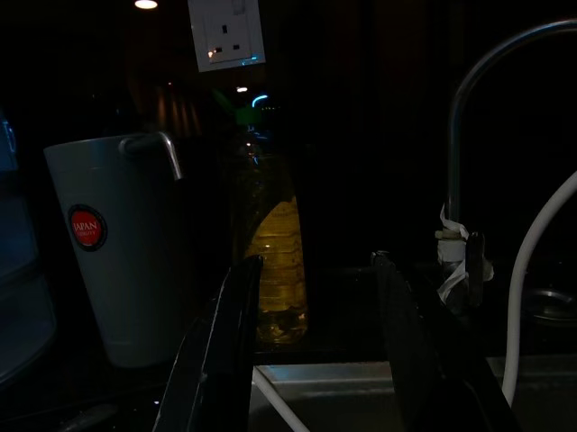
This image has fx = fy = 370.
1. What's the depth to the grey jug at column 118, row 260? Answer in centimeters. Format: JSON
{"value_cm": 34.9}
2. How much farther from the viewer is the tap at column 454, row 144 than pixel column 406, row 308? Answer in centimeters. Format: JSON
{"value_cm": 28.1}
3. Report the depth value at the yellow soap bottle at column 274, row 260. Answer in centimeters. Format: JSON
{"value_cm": 40.7}
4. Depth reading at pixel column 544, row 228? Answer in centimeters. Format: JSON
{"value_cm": 31.2}
